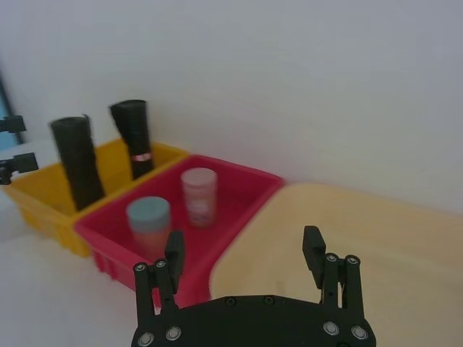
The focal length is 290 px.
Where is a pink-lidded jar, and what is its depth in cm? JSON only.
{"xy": [198, 180], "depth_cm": 40.0}
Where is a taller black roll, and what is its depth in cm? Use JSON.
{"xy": [71, 131], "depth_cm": 37.0}
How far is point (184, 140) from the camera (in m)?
0.519
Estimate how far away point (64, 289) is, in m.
0.342
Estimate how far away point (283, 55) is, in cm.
36.9
